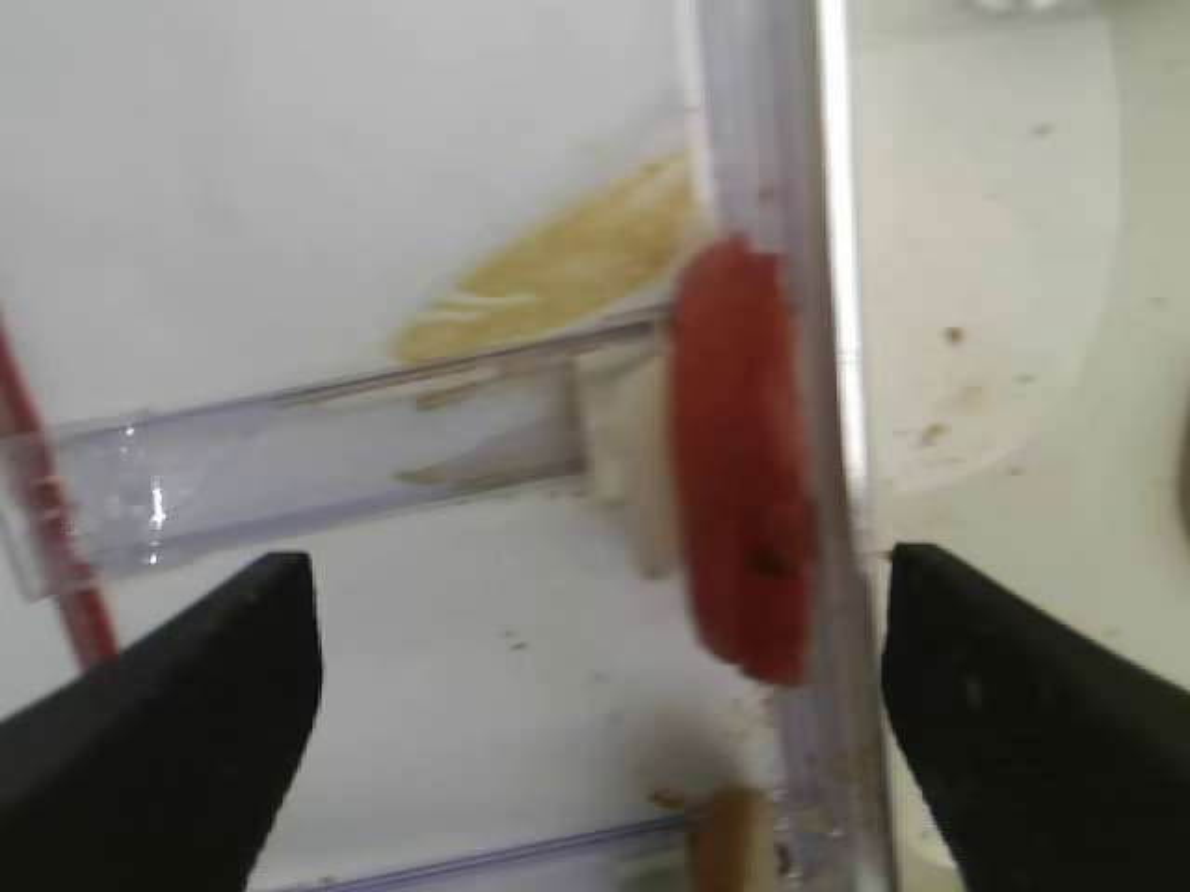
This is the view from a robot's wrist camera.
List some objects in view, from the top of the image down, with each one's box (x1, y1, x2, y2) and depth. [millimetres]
clear plastic tray: [0, 0, 896, 892]; 201 mm
yellow food piece: [390, 152, 701, 362]; 201 mm
red plastic object: [669, 238, 816, 686]; 159 mm
red stick: [0, 321, 119, 669]; 224 mm
brown food piece: [690, 788, 781, 892]; 196 mm

